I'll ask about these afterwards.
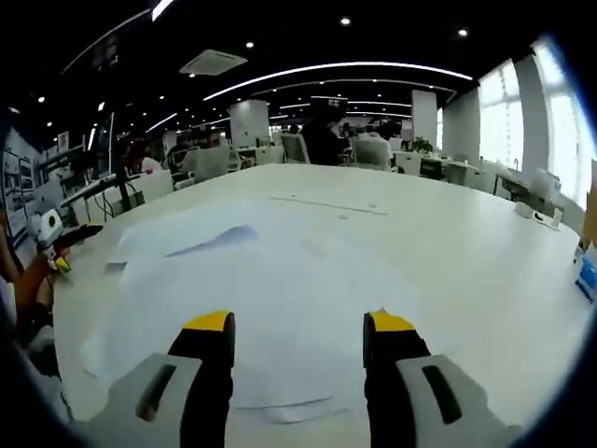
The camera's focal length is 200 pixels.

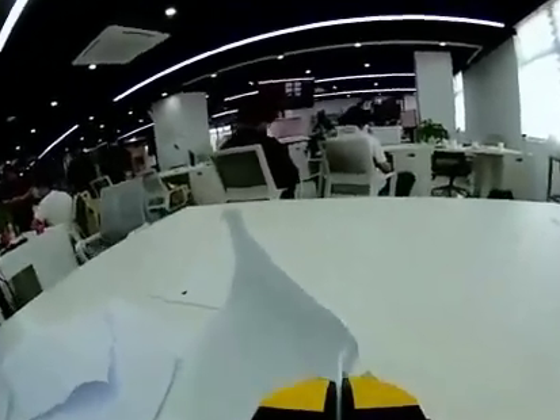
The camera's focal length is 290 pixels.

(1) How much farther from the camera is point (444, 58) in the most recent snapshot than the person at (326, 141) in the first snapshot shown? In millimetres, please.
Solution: 2560 millimetres
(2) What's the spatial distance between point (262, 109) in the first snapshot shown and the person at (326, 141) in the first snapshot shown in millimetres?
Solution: about 4564 millimetres
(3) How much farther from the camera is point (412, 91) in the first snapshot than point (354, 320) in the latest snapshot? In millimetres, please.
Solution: 3417 millimetres
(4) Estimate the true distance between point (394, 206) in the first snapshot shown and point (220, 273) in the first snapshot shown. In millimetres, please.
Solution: about 393 millimetres
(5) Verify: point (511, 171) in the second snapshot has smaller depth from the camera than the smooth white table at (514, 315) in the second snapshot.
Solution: no
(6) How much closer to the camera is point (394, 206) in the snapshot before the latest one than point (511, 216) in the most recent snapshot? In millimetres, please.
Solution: 130 millimetres
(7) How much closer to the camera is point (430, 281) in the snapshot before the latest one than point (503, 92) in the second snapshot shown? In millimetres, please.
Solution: 3148 millimetres
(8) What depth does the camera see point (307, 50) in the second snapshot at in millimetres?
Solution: about 4809 millimetres
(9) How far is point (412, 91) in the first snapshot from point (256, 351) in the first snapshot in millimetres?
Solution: about 6121 millimetres
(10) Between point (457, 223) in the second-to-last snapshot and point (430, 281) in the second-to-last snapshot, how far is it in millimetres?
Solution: about 249 millimetres
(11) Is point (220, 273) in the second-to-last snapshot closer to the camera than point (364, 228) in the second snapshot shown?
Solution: yes
